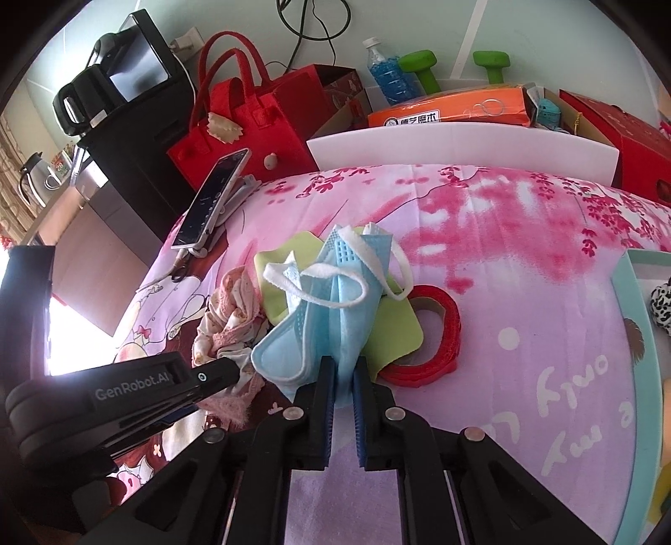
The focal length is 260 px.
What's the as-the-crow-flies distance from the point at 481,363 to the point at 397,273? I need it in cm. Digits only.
8.0
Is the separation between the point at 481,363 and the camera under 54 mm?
No
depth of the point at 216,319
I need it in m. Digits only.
0.172
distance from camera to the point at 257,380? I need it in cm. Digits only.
14.9
